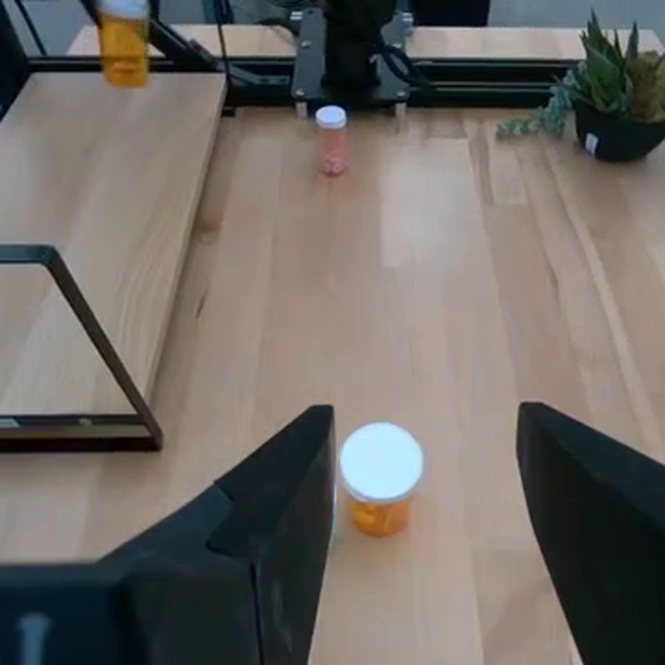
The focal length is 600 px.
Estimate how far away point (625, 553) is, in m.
0.071
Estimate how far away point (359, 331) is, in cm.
46.5
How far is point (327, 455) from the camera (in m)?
0.089
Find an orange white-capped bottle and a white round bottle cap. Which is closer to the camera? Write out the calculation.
Orange white-capped bottle: at (124, 28), depth ~ 50.1 cm
White round bottle cap: at (383, 451), depth ~ 32.8 cm
Compare the depths: 32.8 < 50.1
Closer: white round bottle cap
